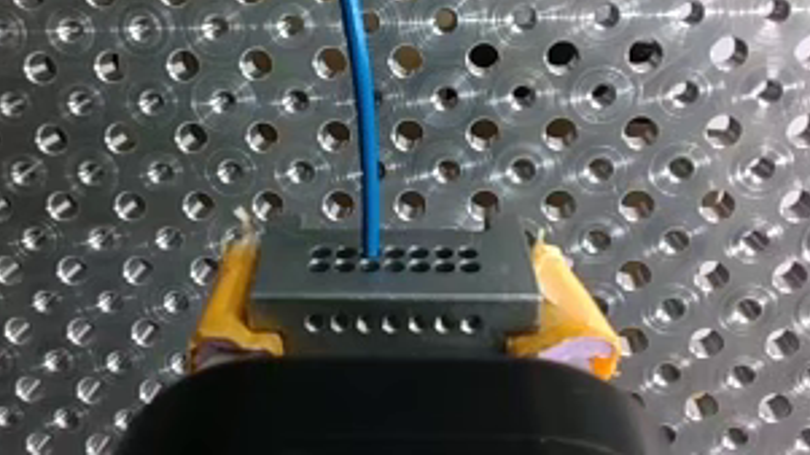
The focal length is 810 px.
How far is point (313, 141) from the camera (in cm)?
22.0
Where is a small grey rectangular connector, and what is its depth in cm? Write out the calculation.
Position in the image: (437, 300)
Opposite edges: (255, 285), (540, 295)
Apparent span = √((540 - 255)² + (295 - 285)²) = 285 px
Physical span ≈ 4.0 cm
Depth = focal length × physical span / apparent span = 810 × 4.0 / 285 = 11.4 cm
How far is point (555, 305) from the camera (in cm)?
11.7
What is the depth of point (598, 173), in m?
0.22
